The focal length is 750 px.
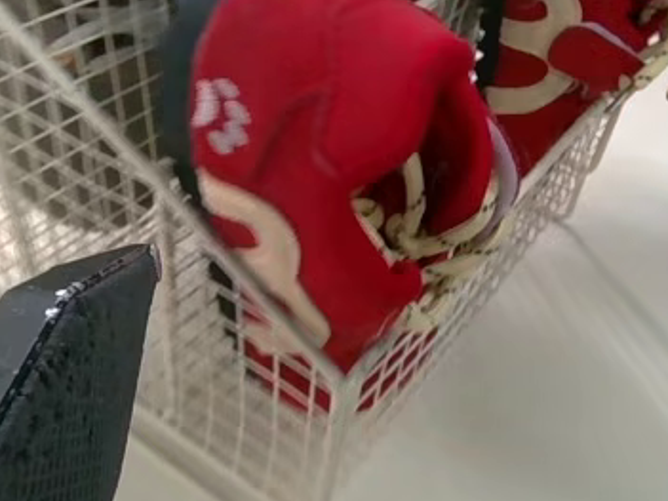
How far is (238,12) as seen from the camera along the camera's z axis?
15.8 cm

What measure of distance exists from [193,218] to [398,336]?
6.3 cm

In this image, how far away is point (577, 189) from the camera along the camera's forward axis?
40.9 centimetres

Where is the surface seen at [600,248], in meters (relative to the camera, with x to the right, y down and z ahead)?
(0.143, -0.002, 0.399)

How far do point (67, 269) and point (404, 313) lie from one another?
12.1 centimetres

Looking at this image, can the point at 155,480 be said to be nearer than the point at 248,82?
No

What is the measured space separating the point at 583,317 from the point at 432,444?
4.40 inches

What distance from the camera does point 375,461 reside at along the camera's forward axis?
0.290m

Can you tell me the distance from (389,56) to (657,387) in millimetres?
250

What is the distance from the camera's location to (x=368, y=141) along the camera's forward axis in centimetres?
15.0

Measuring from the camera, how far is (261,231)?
0.172 meters

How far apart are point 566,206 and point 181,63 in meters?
0.298

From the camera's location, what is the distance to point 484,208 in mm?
186

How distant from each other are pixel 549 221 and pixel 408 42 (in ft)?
0.927

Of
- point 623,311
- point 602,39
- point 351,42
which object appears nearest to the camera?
point 351,42

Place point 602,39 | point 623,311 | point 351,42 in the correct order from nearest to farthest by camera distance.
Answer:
1. point 351,42
2. point 602,39
3. point 623,311

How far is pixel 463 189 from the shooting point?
18.1 cm

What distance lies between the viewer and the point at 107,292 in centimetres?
8.4

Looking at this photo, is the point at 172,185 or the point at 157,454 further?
the point at 157,454

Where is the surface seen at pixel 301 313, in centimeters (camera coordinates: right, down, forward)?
(-0.8, 1.5, 18.2)

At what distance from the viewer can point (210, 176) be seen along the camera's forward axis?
0.563 feet

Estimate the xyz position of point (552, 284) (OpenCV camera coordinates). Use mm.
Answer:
(110, 17, 376)

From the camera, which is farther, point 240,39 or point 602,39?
point 602,39
